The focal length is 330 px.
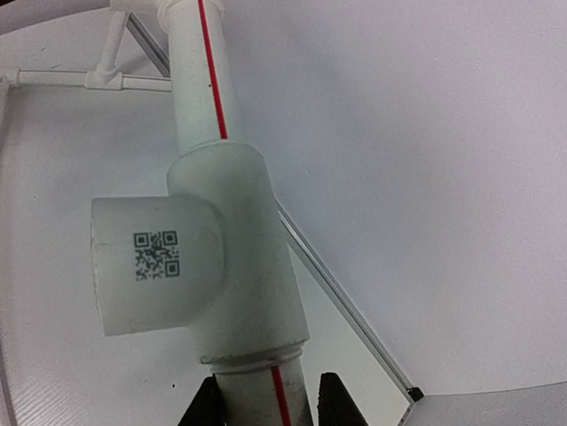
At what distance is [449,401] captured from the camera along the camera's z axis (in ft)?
1.81

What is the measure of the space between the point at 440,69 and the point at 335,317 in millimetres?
445

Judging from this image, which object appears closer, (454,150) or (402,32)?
(402,32)

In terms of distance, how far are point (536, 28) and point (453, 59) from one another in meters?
0.11

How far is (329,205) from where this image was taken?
565 millimetres

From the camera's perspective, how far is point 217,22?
0.422 feet

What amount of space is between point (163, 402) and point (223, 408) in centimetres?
38.4

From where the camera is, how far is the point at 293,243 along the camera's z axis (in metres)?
0.61

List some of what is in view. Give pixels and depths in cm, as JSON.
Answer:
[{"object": "red-striped pipe", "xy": [201, 94], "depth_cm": 11.1}]

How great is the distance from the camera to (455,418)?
499mm

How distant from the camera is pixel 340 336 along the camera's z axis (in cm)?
57.4

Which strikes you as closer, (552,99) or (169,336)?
(552,99)

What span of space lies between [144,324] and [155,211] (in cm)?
2.9

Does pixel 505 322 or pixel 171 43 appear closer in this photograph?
pixel 171 43

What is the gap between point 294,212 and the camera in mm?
628

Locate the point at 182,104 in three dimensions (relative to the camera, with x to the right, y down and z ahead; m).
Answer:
(-0.036, -0.039, 0.112)

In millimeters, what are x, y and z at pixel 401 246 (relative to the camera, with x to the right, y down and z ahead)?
(186, 52, 503)

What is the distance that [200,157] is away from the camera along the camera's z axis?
0.315 feet
